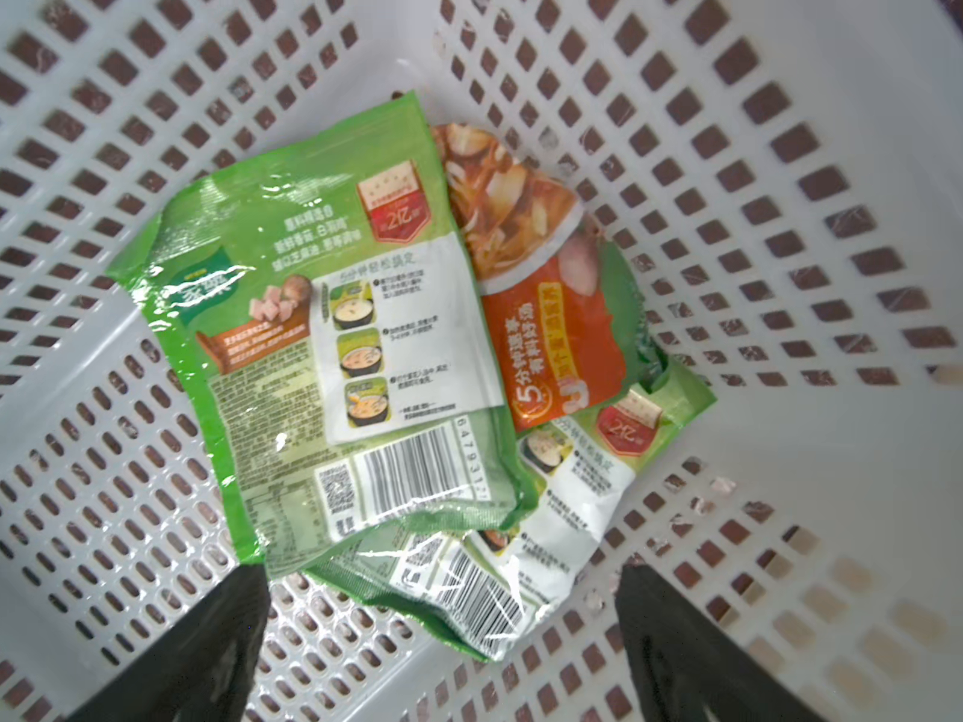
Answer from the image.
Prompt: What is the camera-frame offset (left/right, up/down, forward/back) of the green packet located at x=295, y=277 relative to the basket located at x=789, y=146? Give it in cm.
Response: 13.4 cm to the left; 1.5 cm down; 6.8 cm forward

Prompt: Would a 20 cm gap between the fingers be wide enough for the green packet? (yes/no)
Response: Yes

